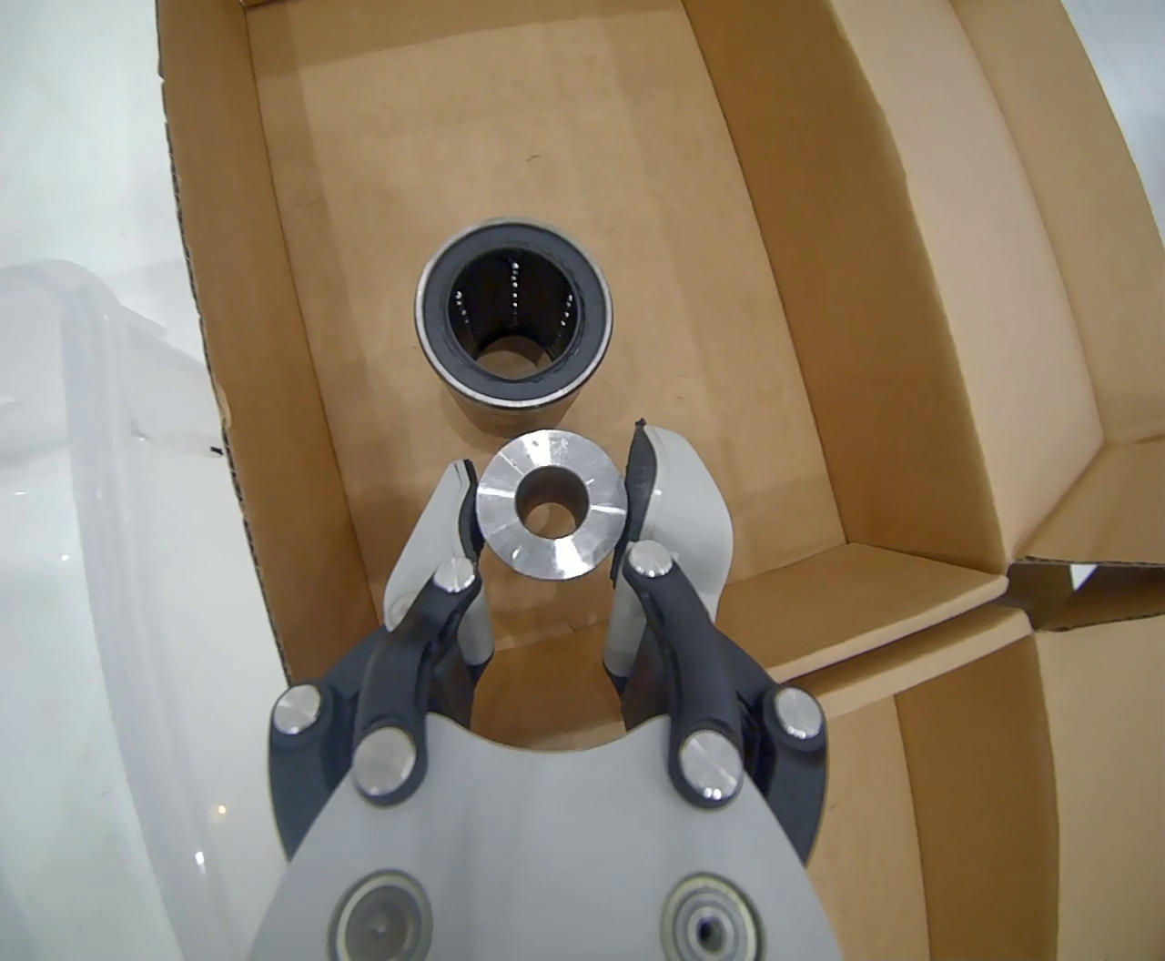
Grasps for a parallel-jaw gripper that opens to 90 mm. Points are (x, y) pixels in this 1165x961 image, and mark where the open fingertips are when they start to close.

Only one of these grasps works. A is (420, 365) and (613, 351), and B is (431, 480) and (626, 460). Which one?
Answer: A

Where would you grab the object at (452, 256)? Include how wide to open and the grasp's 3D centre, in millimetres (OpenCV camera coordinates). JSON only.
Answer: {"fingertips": [[402, 350], [627, 347]], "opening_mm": 71, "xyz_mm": [-17, -36, 139]}

